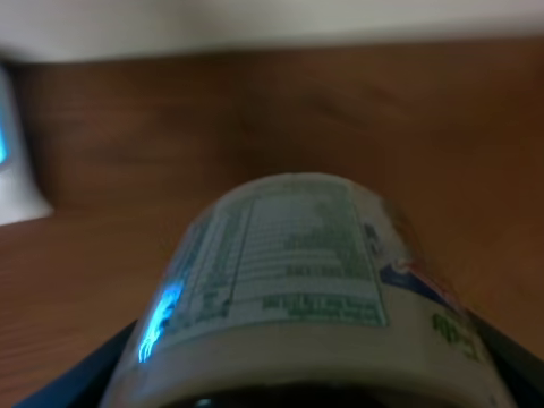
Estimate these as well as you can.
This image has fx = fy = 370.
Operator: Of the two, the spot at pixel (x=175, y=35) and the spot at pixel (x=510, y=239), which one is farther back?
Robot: spot at pixel (x=510, y=239)
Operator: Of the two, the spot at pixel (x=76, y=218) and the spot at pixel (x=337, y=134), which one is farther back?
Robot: spot at pixel (x=337, y=134)
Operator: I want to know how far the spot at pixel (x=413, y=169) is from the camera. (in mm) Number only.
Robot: 429
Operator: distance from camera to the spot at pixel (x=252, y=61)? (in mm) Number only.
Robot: 421
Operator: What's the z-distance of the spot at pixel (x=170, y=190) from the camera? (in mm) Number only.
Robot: 374
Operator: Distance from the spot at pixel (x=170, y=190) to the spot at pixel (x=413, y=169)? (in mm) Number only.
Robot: 276
